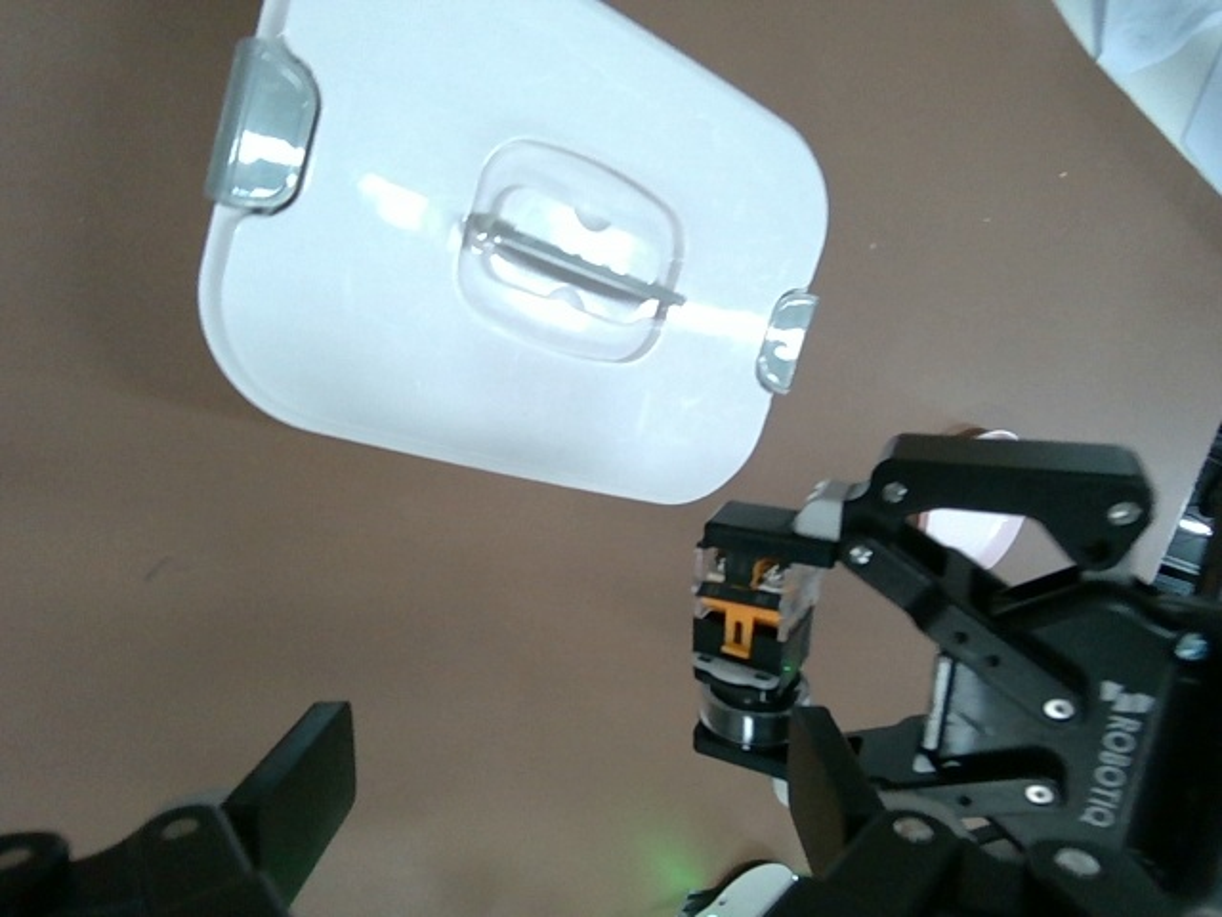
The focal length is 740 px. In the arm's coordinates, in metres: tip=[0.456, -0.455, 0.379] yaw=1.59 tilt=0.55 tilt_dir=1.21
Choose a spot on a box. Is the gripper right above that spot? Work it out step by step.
Box: at (384, 323)
Going straight down, the gripper lands at: (312, 427)
Error right in the image ≈ 0.019 m
Error up in the image ≈ 0.076 m
Image right, in the arm's axes = (cos(yaw), sin(yaw)) = (cos(1.59), sin(1.59)) = (-0.019, 1.000)
Image up, in the arm's axes = (-sin(yaw), cos(yaw)) = (-1.000, -0.019)
Move = error right × image right + error up × image up = 0.019 × (-0.019, 1.000) + 0.076 × (-1.000, -0.019) = (-0.076, 0.018) m
Goal = tip + move = (0.456, -0.455) + (-0.076, 0.018) = (0.380, -0.437) m
Length of the move = √((-0.076)² + 0.018²) = 0.078 m
Lined up (within 0.02 m)? 0.078 ≥ 0.02, so no
